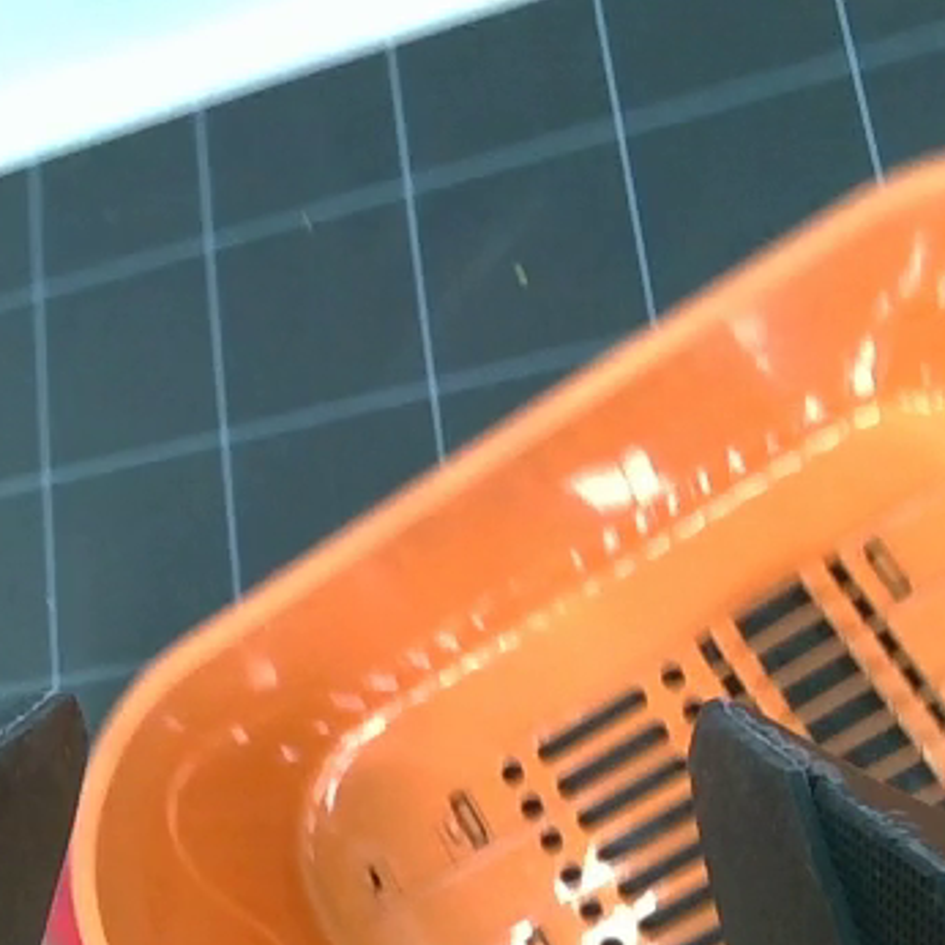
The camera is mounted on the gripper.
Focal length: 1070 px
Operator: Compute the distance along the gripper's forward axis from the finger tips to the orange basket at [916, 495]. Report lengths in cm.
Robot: 21.5 cm.
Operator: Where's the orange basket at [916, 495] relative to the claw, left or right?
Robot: Right.
